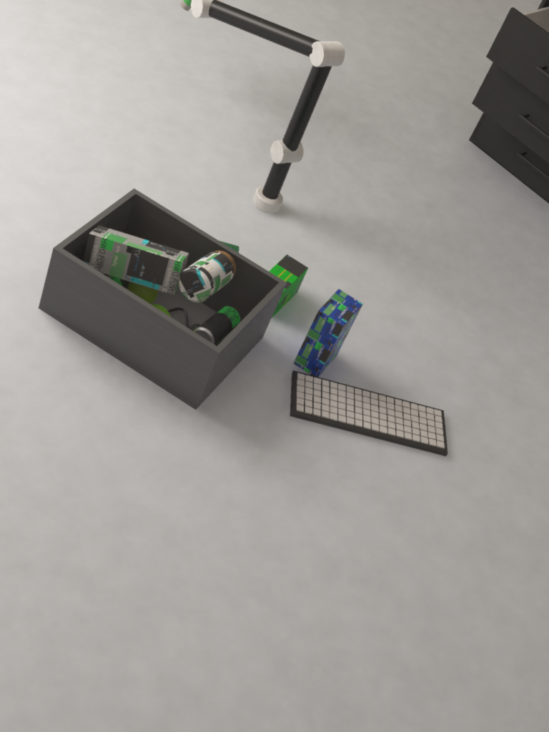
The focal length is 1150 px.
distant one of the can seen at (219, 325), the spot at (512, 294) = The spot at (512, 294).
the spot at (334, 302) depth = 247 centimeters.
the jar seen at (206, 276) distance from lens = 233 centimeters.
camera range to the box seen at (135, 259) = 234 centimeters.
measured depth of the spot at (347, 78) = 352 centimeters.
